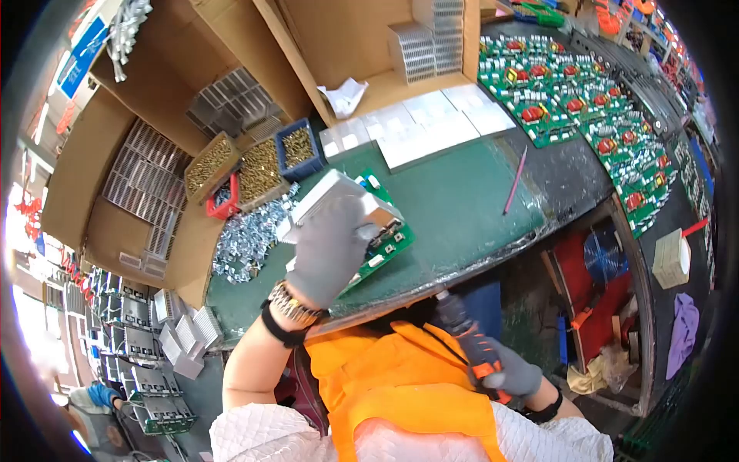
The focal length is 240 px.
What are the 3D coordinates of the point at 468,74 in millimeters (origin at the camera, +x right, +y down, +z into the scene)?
(273, -409, 516)

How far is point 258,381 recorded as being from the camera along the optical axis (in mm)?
253

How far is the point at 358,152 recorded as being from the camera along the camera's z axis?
20.34 inches

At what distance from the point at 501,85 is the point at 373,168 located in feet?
1.491

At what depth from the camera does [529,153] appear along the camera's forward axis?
0.431 metres

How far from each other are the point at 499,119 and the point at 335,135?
1.267 feet

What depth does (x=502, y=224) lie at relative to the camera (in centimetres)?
39.8

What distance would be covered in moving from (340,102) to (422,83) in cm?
22.2

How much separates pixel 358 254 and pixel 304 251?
0.068 m

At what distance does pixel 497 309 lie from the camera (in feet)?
1.573

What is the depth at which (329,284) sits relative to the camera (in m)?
0.272

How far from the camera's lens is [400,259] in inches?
16.68

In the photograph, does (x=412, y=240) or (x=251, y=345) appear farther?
(x=412, y=240)

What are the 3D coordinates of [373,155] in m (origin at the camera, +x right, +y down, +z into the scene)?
(0.009, -0.147, 0.506)

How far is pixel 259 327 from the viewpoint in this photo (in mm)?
260

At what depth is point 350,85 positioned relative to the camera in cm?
58.0

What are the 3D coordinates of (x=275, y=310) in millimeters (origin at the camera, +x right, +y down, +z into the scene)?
(-116, 108, 261)

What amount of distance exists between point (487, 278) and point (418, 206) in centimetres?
80.6

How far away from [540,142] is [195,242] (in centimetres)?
93.5
